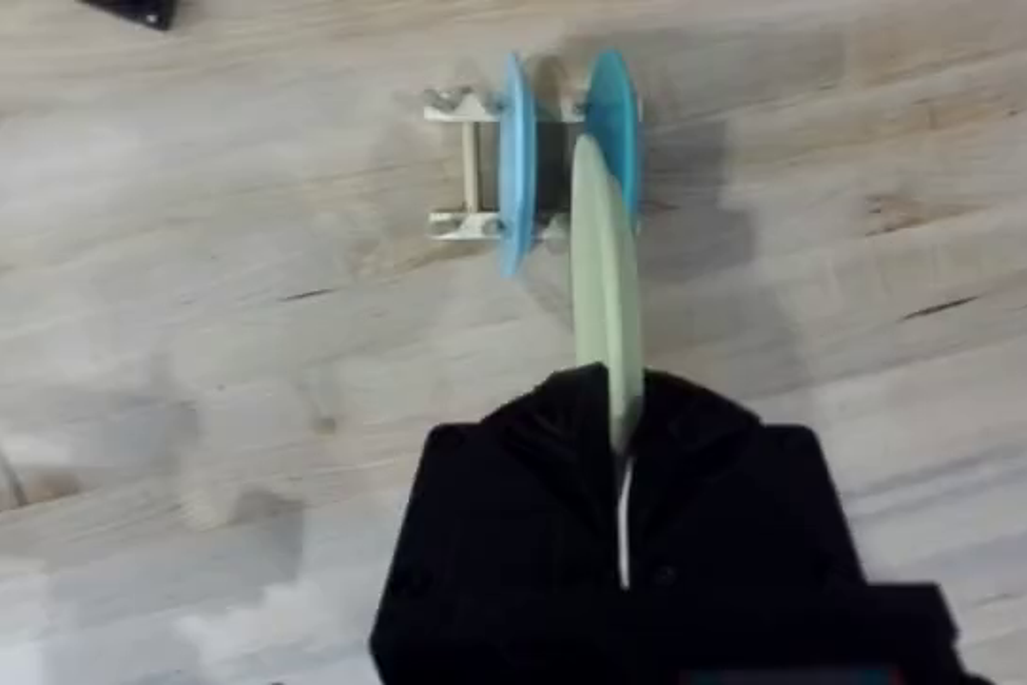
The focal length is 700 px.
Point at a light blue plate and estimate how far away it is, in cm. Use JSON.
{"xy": [516, 172], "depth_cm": 31.5}
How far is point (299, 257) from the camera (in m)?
0.425
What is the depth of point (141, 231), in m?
0.415
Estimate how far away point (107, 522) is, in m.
0.449
